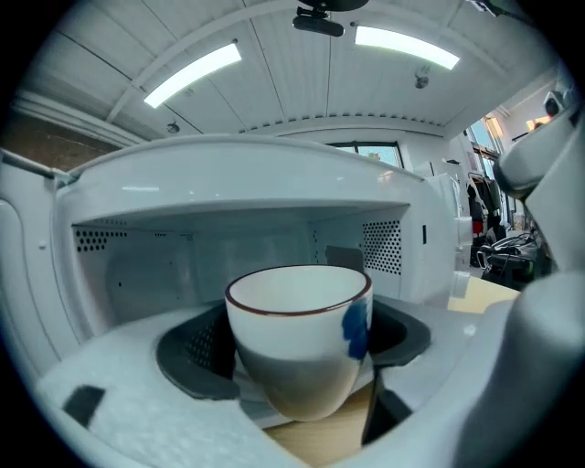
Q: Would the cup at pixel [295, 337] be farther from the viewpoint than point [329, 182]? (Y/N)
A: N
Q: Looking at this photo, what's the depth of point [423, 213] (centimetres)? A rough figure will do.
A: 12 cm
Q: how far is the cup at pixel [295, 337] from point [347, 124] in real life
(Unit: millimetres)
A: 3128 mm
